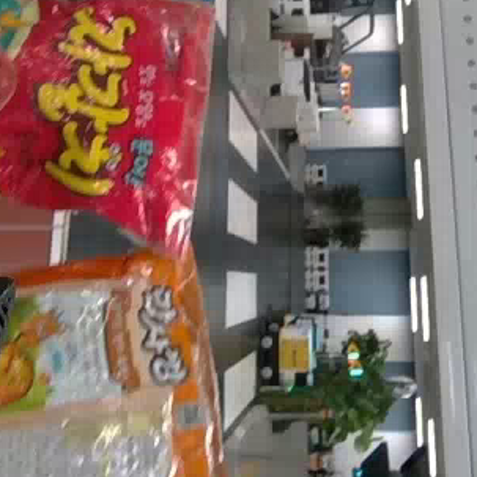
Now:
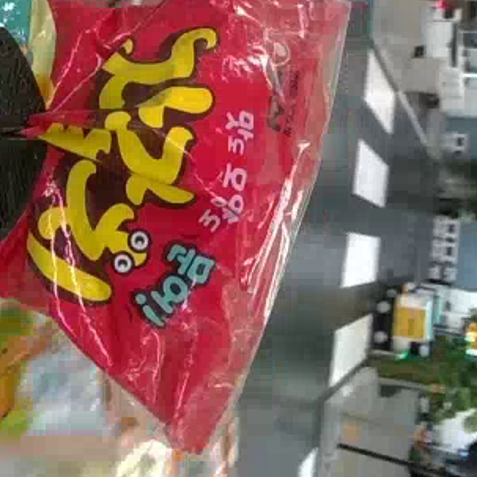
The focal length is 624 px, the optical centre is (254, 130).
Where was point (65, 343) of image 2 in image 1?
[69, 326]
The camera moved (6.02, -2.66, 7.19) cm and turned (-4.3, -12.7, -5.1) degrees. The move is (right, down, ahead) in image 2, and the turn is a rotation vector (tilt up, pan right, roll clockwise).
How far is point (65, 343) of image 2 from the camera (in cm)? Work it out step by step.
Same point in image 1: (69, 326)
Lens distortion: small
Without the rotation = (69, 326) rotated by (4.3, 12.7, 5.1) degrees = (201, 259)
Disparity in x = 201 - 65 = 136 px
Pixels from centre = 201 - 254 = -53 px
Depth = (focal length × move right - pixels from centre × move ahead) / disparity = (624 × 6.02 - (-53) × 7.19) / 136 = (3756.48 - (-381.07)) / 136 = 4137.55 / 136 = 30.4 cm
